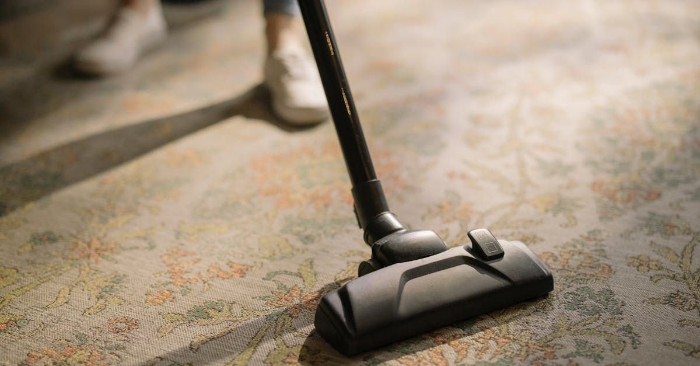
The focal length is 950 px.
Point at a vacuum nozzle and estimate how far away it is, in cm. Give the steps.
Pixel: (427, 295)
Edge pixels: (314, 324), (541, 263)
Size in the image = √((541 − 314)² + (324 − 263)²) = 235 px
Physical size ≈ 23.1 cm
Distance = focal length × physical size / size in the image = 950 × 23.1 / 235 = 93.4 cm
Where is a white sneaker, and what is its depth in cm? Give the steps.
Pixel: (122, 42)
Edge pixels: (79, 70), (162, 16)
Size in the image = √((162 − 79)² + (70 − 16)²) = 99 px
Physical size ≈ 18.4 cm
Distance = focal length × physical size / size in the image = 950 × 18.4 / 99 = 176.6 cm
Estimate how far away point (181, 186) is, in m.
1.290
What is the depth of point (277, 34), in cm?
155.2
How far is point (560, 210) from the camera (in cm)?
117.3
